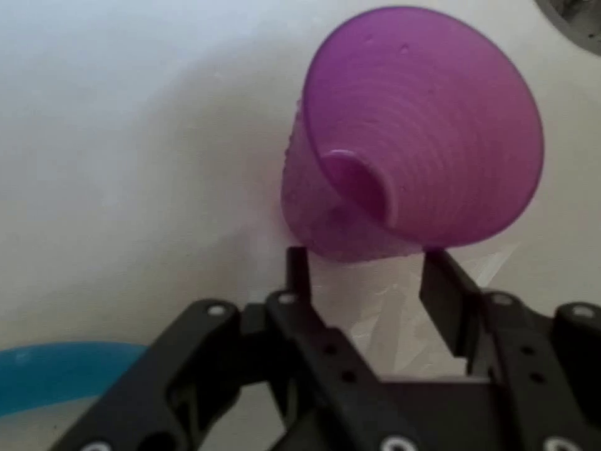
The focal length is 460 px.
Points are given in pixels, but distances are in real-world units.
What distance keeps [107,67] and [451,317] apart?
172 mm

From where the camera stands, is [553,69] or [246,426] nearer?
[246,426]

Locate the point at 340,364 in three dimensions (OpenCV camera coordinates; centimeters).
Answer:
(0.8, 2.8, 9.2)

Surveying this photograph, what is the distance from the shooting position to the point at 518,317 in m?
0.118

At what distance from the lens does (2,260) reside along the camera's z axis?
0.560 ft

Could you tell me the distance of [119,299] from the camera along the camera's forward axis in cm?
17.9

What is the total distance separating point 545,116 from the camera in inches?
10.28

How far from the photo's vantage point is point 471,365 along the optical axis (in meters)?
0.133

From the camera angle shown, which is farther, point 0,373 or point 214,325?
point 0,373

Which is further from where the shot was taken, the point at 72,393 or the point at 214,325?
the point at 72,393

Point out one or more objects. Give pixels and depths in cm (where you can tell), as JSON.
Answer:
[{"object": "cup", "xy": [427, 124]}, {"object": "blue plastic utensil", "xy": [46, 376], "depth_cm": 16.4}]

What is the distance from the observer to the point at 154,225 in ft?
0.621

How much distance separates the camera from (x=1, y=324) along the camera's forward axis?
0.544 feet

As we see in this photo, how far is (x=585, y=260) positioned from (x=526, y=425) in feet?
0.658

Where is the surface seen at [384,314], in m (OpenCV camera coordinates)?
(0.037, 0.040, 0.208)

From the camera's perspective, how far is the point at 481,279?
225mm

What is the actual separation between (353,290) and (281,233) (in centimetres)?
4.1

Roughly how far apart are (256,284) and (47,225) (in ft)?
0.286
